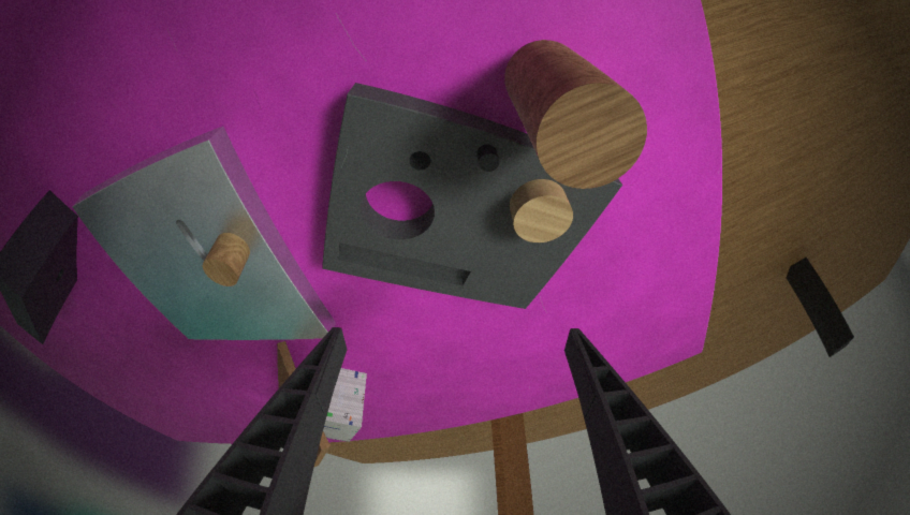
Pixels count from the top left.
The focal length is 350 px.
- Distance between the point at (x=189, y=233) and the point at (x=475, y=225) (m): 0.195
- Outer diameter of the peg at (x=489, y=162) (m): 0.010
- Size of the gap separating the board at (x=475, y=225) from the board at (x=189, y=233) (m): 0.029
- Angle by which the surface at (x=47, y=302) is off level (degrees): 90
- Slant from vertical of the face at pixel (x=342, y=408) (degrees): 0
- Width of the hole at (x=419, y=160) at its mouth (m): 0.011
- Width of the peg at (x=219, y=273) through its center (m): 0.026
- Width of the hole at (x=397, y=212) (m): 0.040
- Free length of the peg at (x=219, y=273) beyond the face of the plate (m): 0.023
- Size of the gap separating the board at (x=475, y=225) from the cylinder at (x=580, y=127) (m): 0.011
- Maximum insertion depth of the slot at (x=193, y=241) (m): 0.004
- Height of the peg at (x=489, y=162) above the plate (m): 0.009
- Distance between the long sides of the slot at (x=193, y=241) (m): 0.009
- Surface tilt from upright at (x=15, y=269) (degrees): 0
